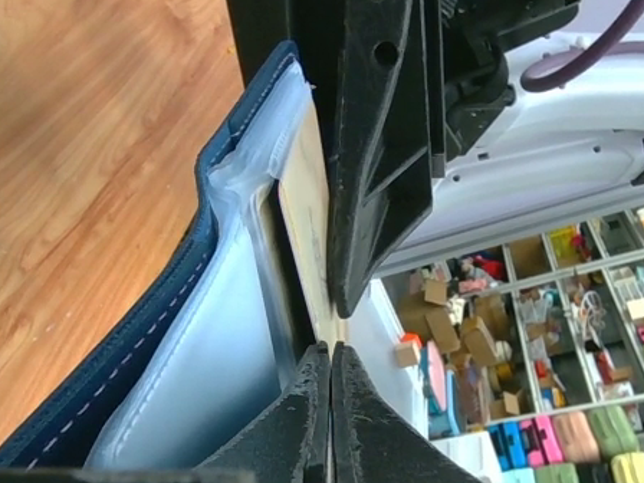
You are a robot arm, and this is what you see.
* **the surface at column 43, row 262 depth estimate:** 32.5 centimeters.
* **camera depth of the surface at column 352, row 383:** 11.1 centimeters.
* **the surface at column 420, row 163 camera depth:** 22.8 centimeters.
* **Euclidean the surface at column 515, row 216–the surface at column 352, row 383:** 70.3 centimeters.
